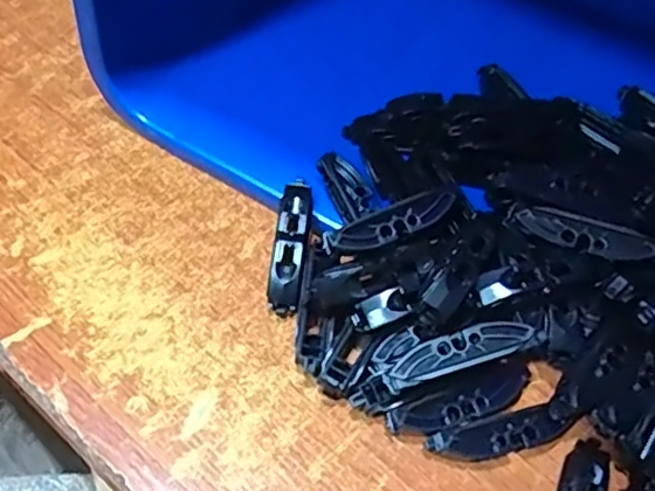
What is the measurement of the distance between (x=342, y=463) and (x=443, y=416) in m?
0.056

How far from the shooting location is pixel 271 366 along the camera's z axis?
1.185 ft

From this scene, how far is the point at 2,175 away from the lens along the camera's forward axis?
0.405m

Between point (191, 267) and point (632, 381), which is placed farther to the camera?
point (191, 267)

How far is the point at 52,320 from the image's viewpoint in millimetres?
358

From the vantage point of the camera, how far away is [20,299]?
0.361 m

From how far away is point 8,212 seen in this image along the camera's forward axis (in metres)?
0.391

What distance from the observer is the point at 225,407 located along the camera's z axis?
1.132ft

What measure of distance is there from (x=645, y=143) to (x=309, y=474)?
0.959 feet

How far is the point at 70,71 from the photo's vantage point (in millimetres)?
458

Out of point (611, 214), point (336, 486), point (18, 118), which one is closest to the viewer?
point (336, 486)

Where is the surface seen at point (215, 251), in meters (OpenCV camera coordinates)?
(-0.066, 0.004, 0.396)

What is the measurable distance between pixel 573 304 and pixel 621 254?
1.44 inches

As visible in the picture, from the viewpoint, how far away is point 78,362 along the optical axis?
0.346 m

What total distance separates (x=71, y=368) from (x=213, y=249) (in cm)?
10.3

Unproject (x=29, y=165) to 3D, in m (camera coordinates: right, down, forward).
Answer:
(-0.184, -0.049, 0.411)

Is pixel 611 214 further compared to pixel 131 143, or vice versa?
pixel 131 143

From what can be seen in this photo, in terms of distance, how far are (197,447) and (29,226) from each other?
0.165 metres

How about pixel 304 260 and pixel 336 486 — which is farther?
pixel 304 260

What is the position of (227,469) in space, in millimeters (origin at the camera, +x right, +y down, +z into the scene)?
(-48, 108, 327)

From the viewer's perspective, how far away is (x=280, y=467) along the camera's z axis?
0.332 metres

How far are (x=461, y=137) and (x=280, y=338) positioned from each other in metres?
0.159

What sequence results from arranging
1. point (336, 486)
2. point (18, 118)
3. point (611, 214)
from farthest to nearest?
1. point (18, 118)
2. point (611, 214)
3. point (336, 486)
